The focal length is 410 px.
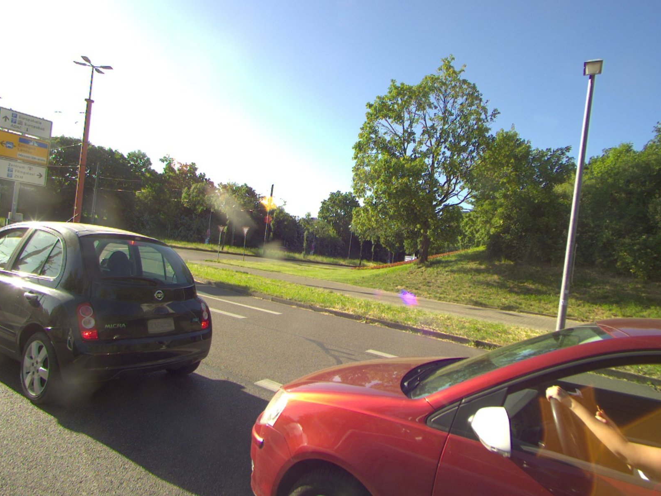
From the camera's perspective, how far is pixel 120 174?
63.0 metres

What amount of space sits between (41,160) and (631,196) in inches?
1151

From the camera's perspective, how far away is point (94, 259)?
3.60 m

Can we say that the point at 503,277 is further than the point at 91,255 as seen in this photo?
Yes

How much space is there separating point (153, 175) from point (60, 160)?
1498cm

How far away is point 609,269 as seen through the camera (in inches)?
712

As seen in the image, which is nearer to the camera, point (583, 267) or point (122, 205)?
point (583, 267)

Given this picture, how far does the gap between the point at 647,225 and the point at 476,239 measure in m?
32.1

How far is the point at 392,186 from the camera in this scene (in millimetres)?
20129

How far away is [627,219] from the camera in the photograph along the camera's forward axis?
18.5 m

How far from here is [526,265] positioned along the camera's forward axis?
20.3 metres

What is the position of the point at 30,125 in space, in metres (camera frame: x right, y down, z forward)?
(-14.90, -5.83, 20.04)

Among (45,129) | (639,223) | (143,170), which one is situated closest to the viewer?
(639,223)

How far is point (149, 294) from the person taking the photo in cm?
376

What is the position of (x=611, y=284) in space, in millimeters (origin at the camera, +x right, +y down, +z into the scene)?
(11611, 1440, 17119)

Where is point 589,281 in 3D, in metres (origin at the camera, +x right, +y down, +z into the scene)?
(11.03, 1.38, 17.63)

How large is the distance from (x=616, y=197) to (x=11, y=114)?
2967cm

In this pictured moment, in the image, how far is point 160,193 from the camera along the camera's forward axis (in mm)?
72111

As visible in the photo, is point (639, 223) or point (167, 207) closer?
point (639, 223)

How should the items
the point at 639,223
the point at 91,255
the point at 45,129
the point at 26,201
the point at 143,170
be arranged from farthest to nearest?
the point at 143,170 → the point at 26,201 → the point at 45,129 → the point at 639,223 → the point at 91,255

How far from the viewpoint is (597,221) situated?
63.4 feet

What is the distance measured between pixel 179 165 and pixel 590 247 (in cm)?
7238

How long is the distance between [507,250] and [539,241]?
1837mm
